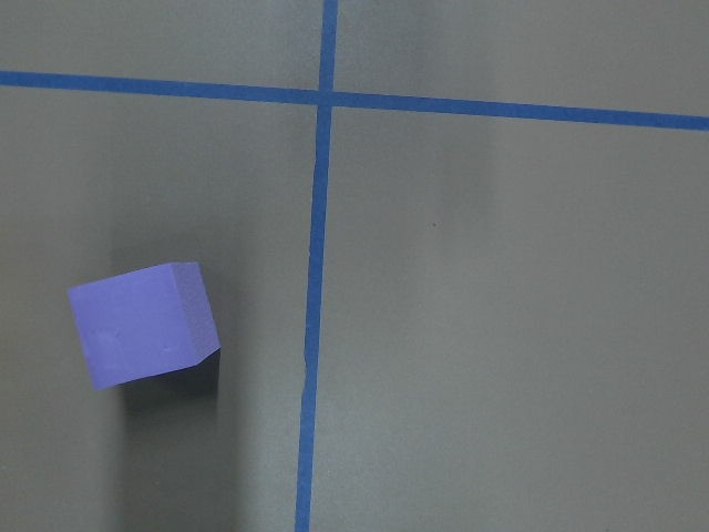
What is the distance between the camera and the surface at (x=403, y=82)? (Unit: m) 0.358 m
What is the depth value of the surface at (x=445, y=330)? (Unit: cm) 36.2 cm
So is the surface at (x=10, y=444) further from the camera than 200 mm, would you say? Yes
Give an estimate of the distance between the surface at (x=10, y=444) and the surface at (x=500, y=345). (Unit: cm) 34.5 cm
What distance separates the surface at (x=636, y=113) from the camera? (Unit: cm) 36.8 cm
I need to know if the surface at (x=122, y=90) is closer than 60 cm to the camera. Yes
